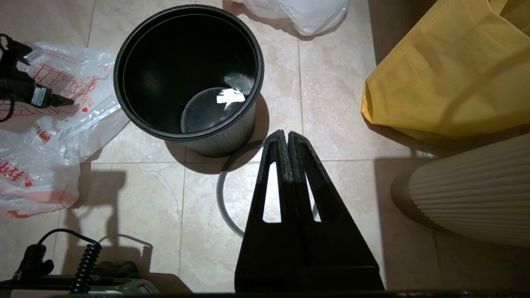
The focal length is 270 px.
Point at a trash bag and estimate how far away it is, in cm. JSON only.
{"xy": [52, 135], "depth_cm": 65.9}
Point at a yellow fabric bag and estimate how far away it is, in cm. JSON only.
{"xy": [448, 84], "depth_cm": 46.3}
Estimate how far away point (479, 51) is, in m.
0.387
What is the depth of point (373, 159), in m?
0.671
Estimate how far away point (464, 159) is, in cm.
44.7
